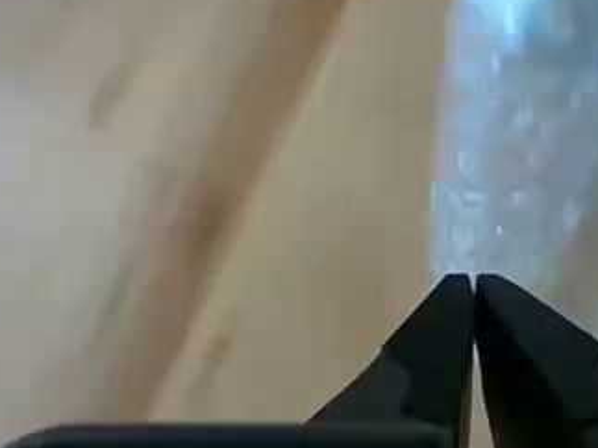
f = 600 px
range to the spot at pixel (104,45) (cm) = 20.7
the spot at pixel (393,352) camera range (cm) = 7.2
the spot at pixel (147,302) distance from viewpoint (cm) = 19.3
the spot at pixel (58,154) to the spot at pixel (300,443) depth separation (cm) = 16.7
